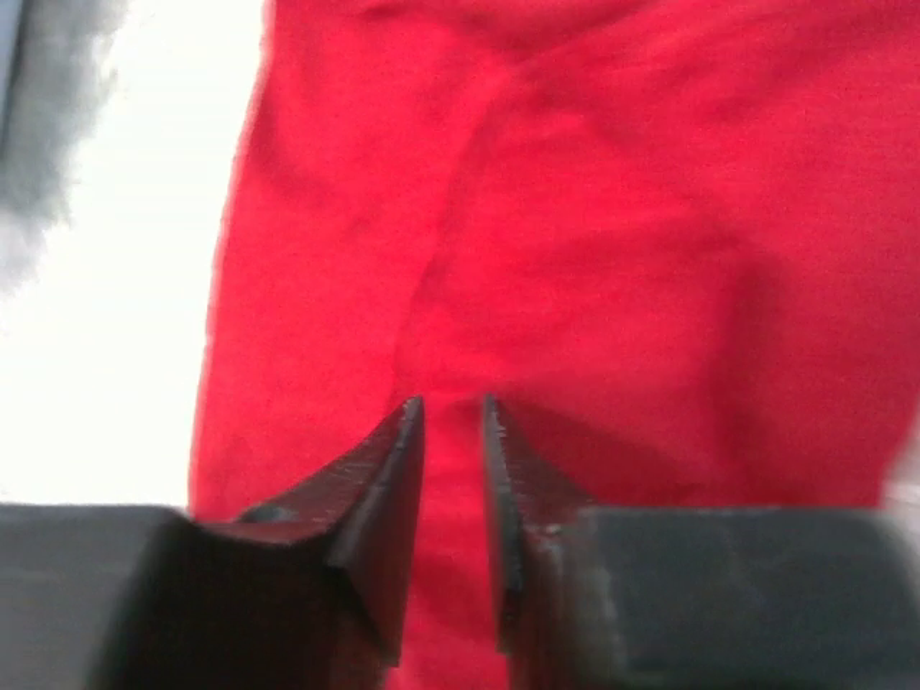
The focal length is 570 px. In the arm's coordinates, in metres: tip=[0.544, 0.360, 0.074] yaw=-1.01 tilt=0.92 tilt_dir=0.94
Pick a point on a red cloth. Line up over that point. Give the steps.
Red cloth: pixel (575, 216)
Going straight down, the gripper lands at: (509, 394)
Gap right in the image ≈ 0.023 m
Gap up in the image ≈ 0.055 m
Image right, in the arm's axes = (cos(yaw), sin(yaw)) = (cos(-1.01), sin(-1.01)) = (0.532, -0.847)
Image up, in the arm's axes = (-sin(yaw), cos(yaw)) = (0.847, 0.532)
Move = gap right · image right + gap up · image up = 0.023 · (0.532, -0.847) + 0.055 · (0.847, 0.532) = (0.059, 0.010) m
Target = tip + move = (0.544, 0.360) + (0.059, 0.010) = (0.603, 0.370) m
Distance to move = √(0.059² + 0.010²) = 0.060 m
Already lined up (within 0.02 m)? 0.060 ≥ 0.02, so no
